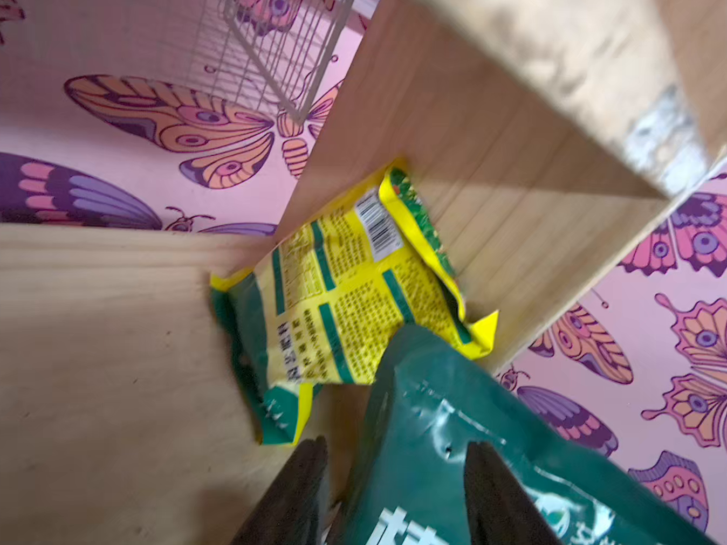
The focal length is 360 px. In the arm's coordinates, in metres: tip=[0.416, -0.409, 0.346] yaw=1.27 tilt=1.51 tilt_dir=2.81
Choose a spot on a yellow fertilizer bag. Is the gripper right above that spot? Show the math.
Yellow fertilizer bag: at (358, 275)
Going straight down, the gripper lands: below the picture
Gap right in the picture ≈ -0.011 m
Gap up in the picture ≈ 0.102 m
Picture right, in the arm's axes = (cos(yaw), sin(yaw)) = (cos(1.27), sin(1.27)) = (0.296, 0.955)
Picture up, in the arm's axes = (-sin(yaw), cos(yaw)) = (-0.955, 0.296)
Move = gap right * picture right + gap up * picture up = -0.011 * (0.296, 0.955) + 0.102 * (-0.955, 0.296) = (-0.101, 0.020) m
New position = tip + move = (0.416, -0.409) + (-0.101, 0.020) = (0.315, -0.389) m
Distance to move = sqrt((-0.101)^2 + 0.020^2) = 0.103 m
Lined up (within 0.02 m)? 0.103 >= 0.02, so no
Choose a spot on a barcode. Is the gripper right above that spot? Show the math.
Barcode: at (380, 228)
Going straight down, the gripper lands: below the picture
Gap right in the picture ≈ -0.012 m
Gap up in the picture ≈ 0.115 m
Picture right, in the arm's axes = (cos(yaw), sin(yaw)) = (cos(1.27), sin(1.27)) = (0.296, 0.955)
Picture up, in the arm's axes = (-sin(yaw), cos(yaw)) = (-0.955, 0.296)
Move = gap right * picture right + gap up * picture up = -0.012 * (0.296, 0.955) + 0.115 * (-0.955, 0.296) = (-0.113, 0.023) m
New position = tip + move = (0.416, -0.409) + (-0.113, 0.023) = (0.303, -0.386) m
Distance to move = sqrt((-0.113)^2 + 0.023^2) = 0.115 m
Lined up (within 0.02 m)? 0.115 >= 0.02, so no
